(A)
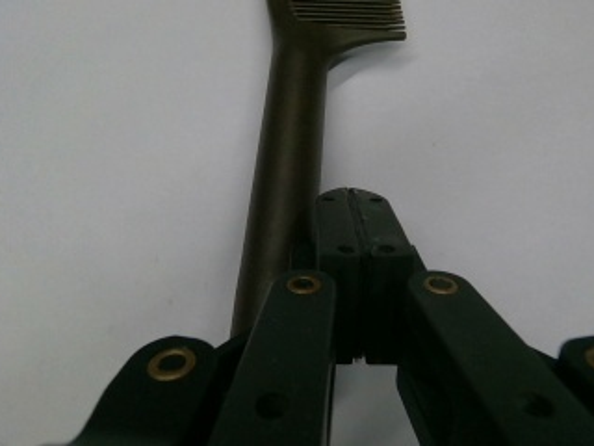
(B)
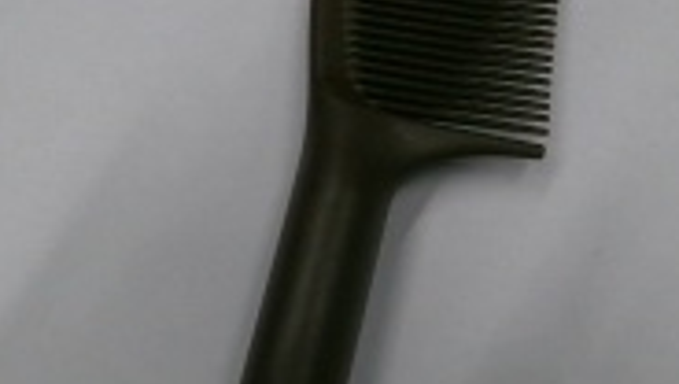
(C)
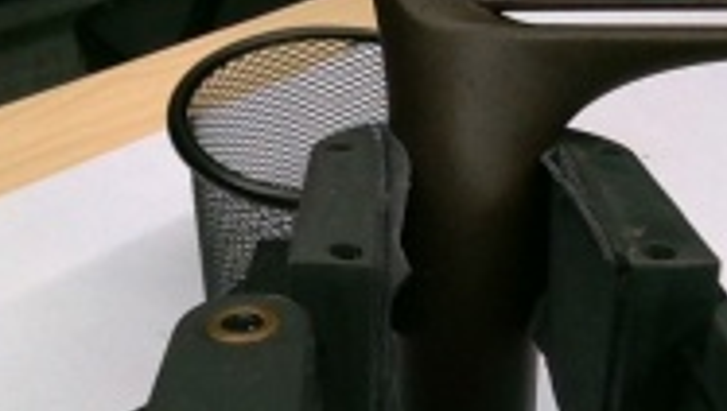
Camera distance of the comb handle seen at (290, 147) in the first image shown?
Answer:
about 103 millimetres
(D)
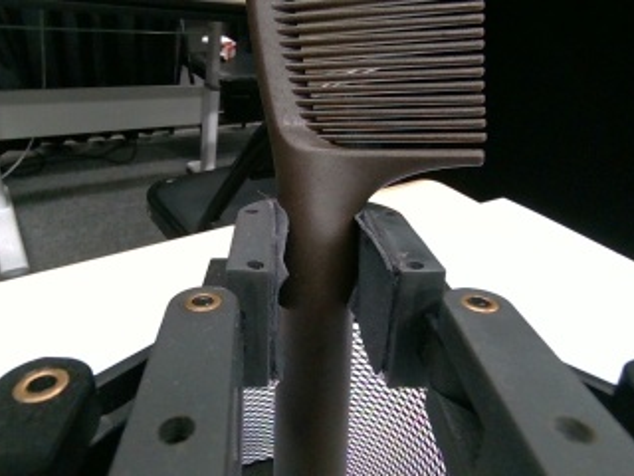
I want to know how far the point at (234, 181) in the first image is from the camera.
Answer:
about 127 millimetres
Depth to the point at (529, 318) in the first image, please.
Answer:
about 103 millimetres
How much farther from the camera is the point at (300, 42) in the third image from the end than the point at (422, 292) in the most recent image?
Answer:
95 millimetres
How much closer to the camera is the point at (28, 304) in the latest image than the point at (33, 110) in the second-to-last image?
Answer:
171 millimetres
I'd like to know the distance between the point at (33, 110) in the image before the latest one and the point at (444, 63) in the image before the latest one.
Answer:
about 392 millimetres
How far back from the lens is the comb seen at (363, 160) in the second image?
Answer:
about 152 millimetres
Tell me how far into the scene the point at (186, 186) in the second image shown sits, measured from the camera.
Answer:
about 168 millimetres
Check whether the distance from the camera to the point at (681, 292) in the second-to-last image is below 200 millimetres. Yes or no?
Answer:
yes
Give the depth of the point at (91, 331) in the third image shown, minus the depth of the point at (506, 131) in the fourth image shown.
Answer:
-827 millimetres
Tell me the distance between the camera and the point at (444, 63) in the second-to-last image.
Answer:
about 96 millimetres
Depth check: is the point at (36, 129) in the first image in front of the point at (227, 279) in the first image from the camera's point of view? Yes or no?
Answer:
no
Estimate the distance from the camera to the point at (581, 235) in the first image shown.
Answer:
about 110 millimetres
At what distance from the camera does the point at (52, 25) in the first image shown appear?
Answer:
about 162 millimetres
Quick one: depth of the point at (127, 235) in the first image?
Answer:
about 124 millimetres
